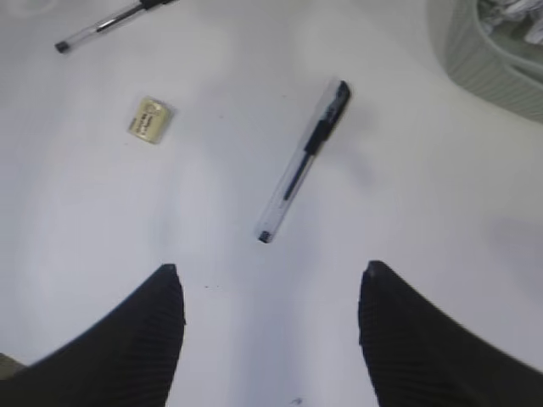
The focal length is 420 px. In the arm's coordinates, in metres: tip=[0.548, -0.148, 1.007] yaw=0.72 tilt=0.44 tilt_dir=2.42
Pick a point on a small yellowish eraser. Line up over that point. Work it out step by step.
Small yellowish eraser: at (149, 122)
Going straight down, the gripper lands at: (280, 222)
Gap right in the image ≈ -0.107 m
Gap up in the image ≈ 0.083 m
Image right, in the arm's axes = (cos(yaw), sin(yaw)) = (cos(0.72), sin(0.72)) = (0.752, 0.659)
Image up, in the arm's axes = (-sin(yaw), cos(yaw)) = (-0.659, 0.752)
Move = gap right · image right + gap up · image up = -0.107 · (0.752, 0.659) + 0.083 · (-0.659, 0.752) = (-0.135, -0.008) m
New position = tip + move = (0.548, -0.148) + (-0.135, -0.008) = (0.413, -0.156) m
Distance to move = √((-0.135)² + (-0.008)²) = 0.135 m
Lined up to begin with (within 0.02 m)? 0.135 ≥ 0.02, so no
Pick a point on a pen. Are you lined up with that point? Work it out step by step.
Pen: at (321, 131)
Going straight down, the gripper lands at: (280, 222)
Gap right in the image ≈ 0.034 m
Gap up in the image ≈ 0.074 m
Image right, in the arm's axes = (cos(yaw), sin(yaw)) = (cos(0.72), sin(0.72)) = (0.752, 0.659)
Image up, in the arm's axes = (-sin(yaw), cos(yaw)) = (-0.659, 0.752)
Move = gap right · image right + gap up · image up = 0.034 · (0.752, 0.659) + 0.074 · (-0.659, 0.752) = (-0.023, 0.078) m
New position = tip + move = (0.548, -0.148) + (-0.023, 0.078) = (0.525, -0.070) m
Distance to move = √((-0.023)² + 0.078²) = 0.081 m
Lined up (within 0.02 m)? 0.081 ≥ 0.02, so no
